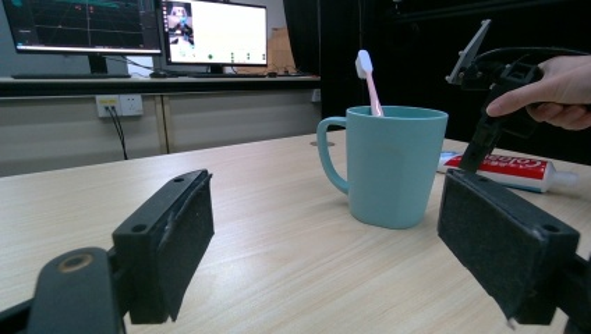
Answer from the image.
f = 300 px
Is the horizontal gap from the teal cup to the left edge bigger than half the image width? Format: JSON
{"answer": "yes"}
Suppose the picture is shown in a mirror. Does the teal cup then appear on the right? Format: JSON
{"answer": "no"}
